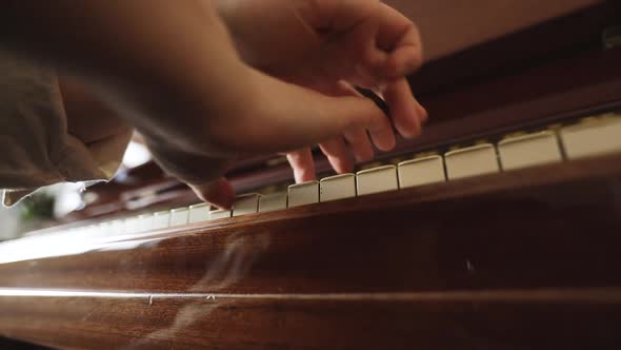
Of the piano key located at column 529, row 150 and the point at column 182, row 240, the shallower in depth is the piano key located at column 529, row 150.
Looking through the camera, the point at column 146, row 26 is about 9.9 cm away.
For the point at column 535, row 148 versus the point at column 157, row 63, the deeper object is the point at column 535, row 148.
The Euclidean distance from the point at column 146, row 26 to the piano key located at column 529, row 150 measures 12.1 cm.
Taking depth into account, the point at column 157, row 63 and the point at column 182, row 240 are 11.5 cm apart.
